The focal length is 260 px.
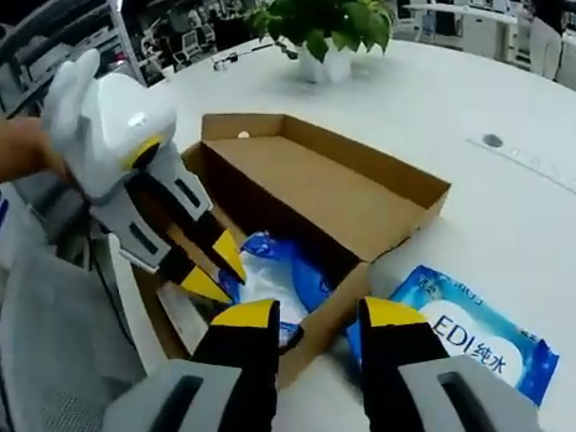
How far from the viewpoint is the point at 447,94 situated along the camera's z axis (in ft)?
1.502

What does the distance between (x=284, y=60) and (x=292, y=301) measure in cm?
95.3

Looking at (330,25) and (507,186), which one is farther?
(330,25)

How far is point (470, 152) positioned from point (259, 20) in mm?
565

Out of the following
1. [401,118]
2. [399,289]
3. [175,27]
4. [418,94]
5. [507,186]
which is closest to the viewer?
[399,289]

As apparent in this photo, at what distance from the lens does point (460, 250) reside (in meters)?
0.239

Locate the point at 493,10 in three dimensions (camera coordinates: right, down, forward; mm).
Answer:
(3519, -3526, 2357)

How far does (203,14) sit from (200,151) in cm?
633.5

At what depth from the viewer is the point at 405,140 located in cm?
38.2

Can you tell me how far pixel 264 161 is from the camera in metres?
0.315

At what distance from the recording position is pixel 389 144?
385 millimetres

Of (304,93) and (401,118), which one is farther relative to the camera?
(304,93)

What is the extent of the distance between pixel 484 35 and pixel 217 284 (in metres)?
3.158

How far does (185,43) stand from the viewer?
162.43 inches

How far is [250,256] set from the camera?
0.248 m

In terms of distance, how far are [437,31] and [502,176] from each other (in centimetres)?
457.8

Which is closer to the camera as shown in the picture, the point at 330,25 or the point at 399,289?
the point at 399,289

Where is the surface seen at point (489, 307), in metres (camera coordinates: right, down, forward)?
(0.164, 0.084, 0.161)

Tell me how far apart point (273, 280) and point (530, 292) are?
0.267 m

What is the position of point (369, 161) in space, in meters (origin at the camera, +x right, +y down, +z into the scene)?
(0.104, -0.069, 0.318)

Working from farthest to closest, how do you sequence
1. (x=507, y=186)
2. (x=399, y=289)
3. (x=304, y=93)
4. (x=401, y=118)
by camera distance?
(x=304, y=93) > (x=401, y=118) > (x=507, y=186) > (x=399, y=289)

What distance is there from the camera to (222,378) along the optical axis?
0.194ft

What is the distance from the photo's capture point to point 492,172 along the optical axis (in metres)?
0.290
